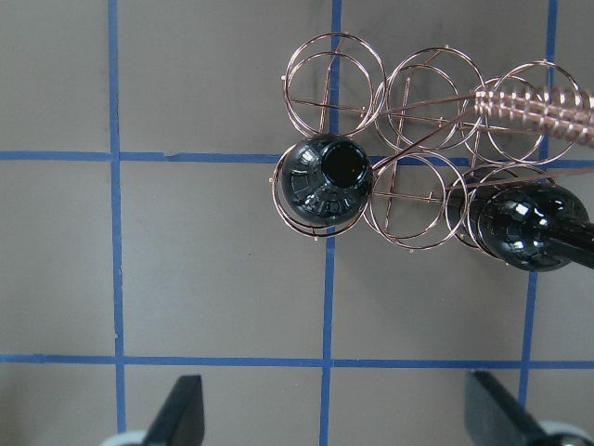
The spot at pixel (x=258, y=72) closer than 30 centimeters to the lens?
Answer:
No.
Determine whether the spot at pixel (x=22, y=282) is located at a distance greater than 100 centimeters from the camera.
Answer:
No.
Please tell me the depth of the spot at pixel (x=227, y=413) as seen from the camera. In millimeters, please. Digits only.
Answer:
517
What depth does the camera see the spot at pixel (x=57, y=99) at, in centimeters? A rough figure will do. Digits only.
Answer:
47
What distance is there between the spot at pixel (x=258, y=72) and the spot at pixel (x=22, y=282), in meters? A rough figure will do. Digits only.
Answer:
0.36
